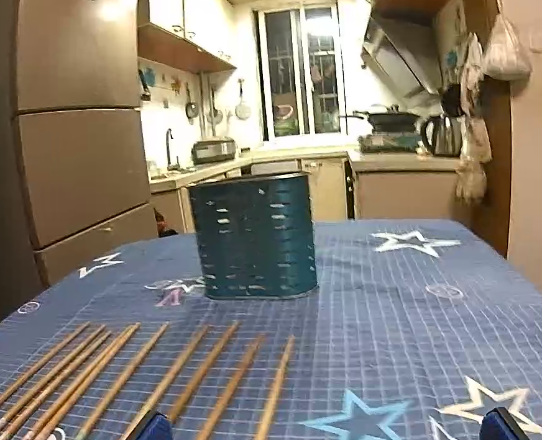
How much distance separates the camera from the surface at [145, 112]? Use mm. 2540 millimetres
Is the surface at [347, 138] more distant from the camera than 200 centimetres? yes
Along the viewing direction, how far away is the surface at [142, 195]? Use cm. 132.7 centimetres
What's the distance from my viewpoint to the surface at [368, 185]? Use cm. 161.9 centimetres
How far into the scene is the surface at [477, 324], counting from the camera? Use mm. 316 millimetres
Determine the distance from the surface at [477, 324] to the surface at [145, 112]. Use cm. 262.5 centimetres
